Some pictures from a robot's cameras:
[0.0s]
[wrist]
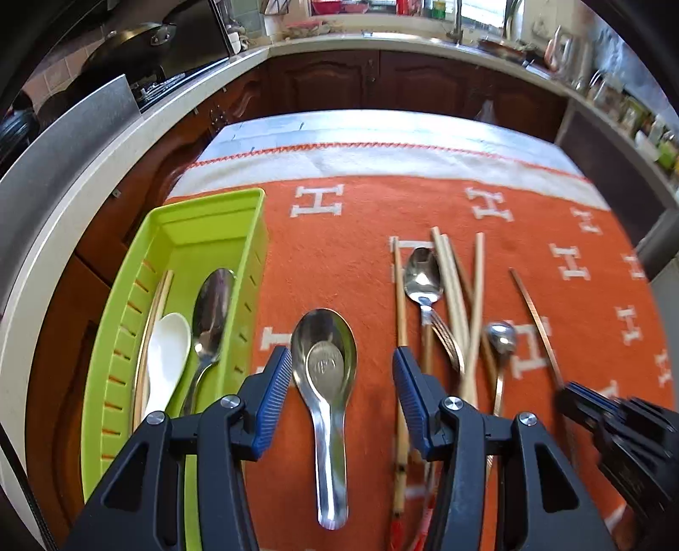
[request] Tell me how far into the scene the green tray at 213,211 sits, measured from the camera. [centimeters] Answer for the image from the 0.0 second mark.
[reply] 19.4 centimetres.
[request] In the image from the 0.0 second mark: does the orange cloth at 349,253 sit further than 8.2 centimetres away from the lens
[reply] Yes.
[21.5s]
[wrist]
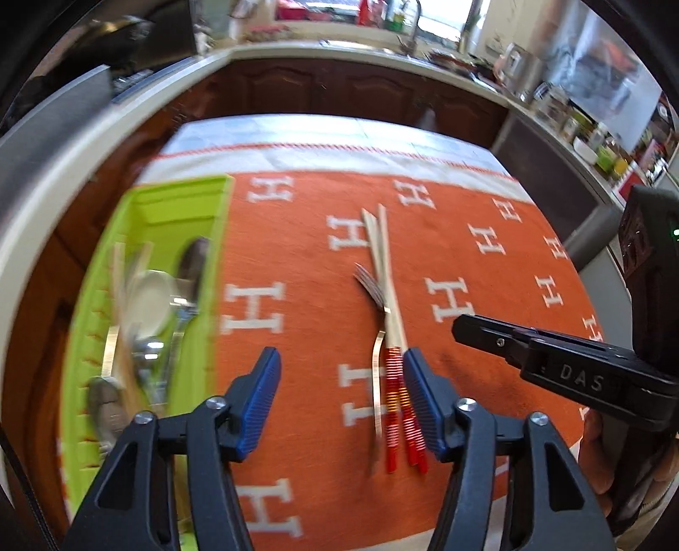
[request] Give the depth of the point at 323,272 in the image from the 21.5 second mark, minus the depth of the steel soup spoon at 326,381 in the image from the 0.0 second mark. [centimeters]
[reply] 7.6 centimetres.
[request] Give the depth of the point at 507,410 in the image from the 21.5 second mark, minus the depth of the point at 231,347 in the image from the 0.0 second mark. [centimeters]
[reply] 5.0 centimetres.
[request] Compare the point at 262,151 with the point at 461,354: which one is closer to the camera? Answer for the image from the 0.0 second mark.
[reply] The point at 461,354.
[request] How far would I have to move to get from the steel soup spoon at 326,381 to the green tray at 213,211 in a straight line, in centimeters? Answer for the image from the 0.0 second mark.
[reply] 16.1 centimetres.
